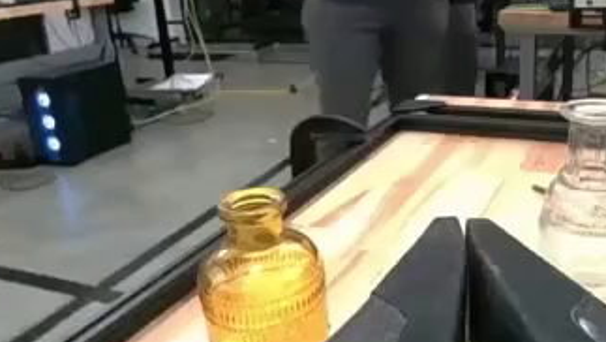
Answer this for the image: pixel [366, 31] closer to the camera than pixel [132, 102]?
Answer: yes
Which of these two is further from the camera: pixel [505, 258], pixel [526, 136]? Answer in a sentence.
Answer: My answer is pixel [526, 136].
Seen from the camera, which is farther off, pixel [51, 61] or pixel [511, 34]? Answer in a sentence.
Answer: That would be pixel [51, 61].
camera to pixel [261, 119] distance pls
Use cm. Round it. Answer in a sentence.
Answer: Its depth is about 398 cm.
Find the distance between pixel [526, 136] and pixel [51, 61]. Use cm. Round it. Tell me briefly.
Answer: Roughly 335 cm in a straight line.
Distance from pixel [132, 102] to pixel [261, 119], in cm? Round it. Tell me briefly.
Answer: Close to 92 cm.
